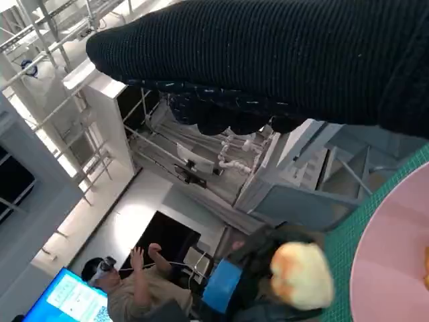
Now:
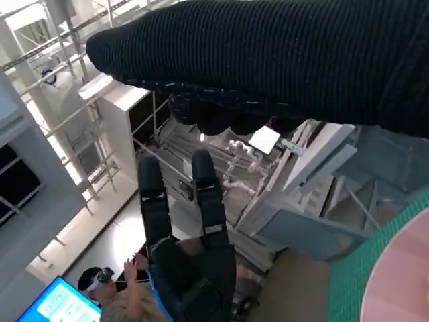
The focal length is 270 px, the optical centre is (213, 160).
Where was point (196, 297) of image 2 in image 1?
moved
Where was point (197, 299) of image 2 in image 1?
moved
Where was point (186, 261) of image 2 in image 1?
moved
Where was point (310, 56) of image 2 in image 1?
on the gripper
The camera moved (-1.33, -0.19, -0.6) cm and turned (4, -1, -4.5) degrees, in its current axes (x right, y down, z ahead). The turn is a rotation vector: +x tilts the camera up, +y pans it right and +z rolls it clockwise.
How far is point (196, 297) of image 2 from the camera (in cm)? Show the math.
Match in image 1: it moved, so can't triangulate
Depth ≈ 18.5 cm
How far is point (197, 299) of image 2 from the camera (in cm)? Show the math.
Match in image 1: it moved, so can't triangulate
Depth ≈ 18.4 cm
